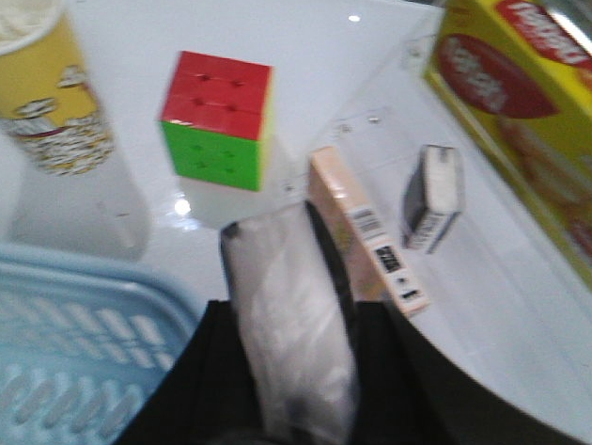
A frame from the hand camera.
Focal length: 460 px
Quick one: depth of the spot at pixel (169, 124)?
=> 39.8 cm.
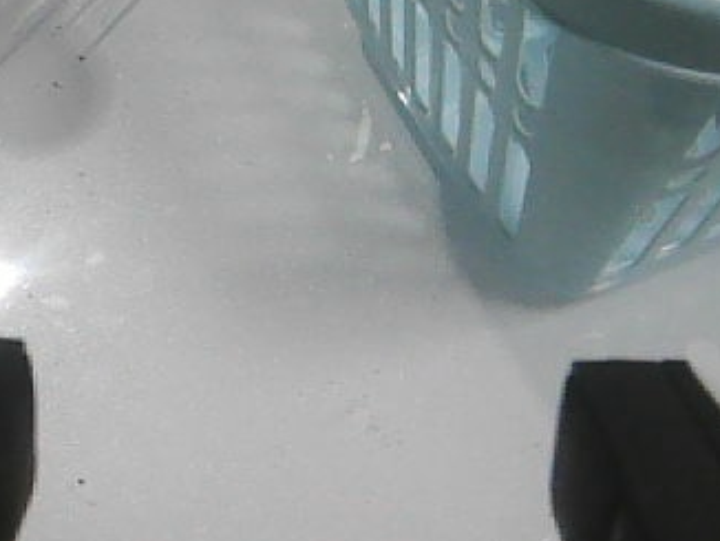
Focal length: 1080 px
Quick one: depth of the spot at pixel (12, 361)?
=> 10.9 cm.
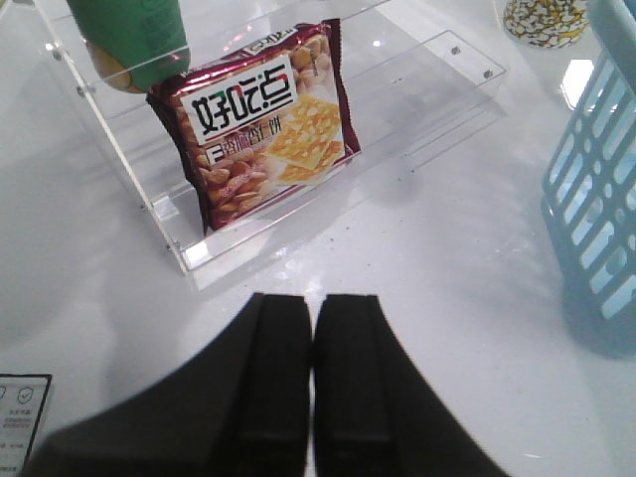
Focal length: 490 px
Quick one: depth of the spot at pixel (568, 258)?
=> 36.8 cm.
